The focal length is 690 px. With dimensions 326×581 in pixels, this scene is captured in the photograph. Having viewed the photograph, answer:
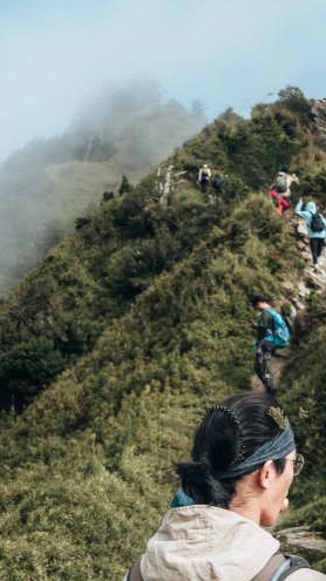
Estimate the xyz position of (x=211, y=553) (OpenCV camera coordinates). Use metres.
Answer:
(0.13, 0.69, 1.77)

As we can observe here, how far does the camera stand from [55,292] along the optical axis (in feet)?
71.2

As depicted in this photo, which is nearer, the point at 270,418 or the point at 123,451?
the point at 270,418

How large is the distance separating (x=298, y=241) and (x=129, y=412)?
265 inches

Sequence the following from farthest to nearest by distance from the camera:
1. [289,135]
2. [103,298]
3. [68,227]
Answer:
[68,227] > [289,135] > [103,298]

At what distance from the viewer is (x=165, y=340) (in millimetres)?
14614

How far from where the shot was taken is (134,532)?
26.7 feet

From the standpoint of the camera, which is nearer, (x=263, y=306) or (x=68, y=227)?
(x=263, y=306)

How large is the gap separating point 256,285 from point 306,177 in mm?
6608

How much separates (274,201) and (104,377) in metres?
6.90

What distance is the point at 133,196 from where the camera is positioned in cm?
2477

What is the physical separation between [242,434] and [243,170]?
892 inches

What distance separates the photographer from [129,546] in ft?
25.7

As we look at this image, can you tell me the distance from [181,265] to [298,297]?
3653mm

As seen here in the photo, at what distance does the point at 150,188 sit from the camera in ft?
81.6

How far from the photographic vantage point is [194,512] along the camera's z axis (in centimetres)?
190

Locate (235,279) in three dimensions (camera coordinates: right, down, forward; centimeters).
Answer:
(161, -23, 1538)

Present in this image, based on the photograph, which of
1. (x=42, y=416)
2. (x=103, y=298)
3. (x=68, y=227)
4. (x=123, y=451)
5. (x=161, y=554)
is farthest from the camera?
(x=68, y=227)

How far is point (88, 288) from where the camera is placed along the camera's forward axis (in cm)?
2145

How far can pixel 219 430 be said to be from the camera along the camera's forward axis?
6.74 feet

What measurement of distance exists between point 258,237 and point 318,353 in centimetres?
517

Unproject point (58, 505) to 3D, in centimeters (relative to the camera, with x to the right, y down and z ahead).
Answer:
(-129, 265, 855)

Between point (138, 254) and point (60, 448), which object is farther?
point (138, 254)
